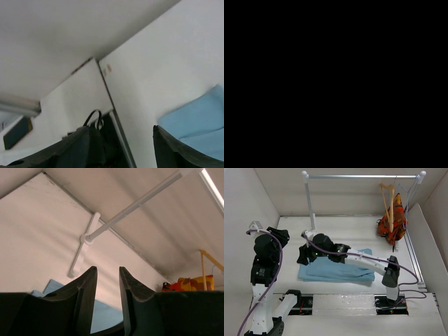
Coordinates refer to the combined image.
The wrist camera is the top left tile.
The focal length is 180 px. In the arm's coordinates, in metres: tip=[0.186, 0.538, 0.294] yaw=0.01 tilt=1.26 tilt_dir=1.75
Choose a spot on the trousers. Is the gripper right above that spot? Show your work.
Trousers: pixel (223, 128)
Spot straight below the gripper: (182, 152)
Gap right in the picture ≈ 0.084 m
Gap up in the picture ≈ 0.040 m
Picture right, in the arm's axes = (cos(yaw), sin(yaw)) = (cos(0.01), sin(0.01)) = (1.000, 0.010)
Picture up, in the arm's axes = (-sin(yaw), cos(yaw)) = (-0.010, 1.000)
Move = gap right · picture right + gap up · picture up = 0.084 · (1.000, 0.010) + 0.040 · (-0.010, 1.000) = (0.084, 0.041) m
Goal = tip + move = (0.186, 0.538) + (0.084, 0.041) = (0.270, 0.579) m
Length of the move = √(0.084² + 0.041²) = 0.093 m
Lined up (within 0.02 m)? 0.093 ≥ 0.02, so no
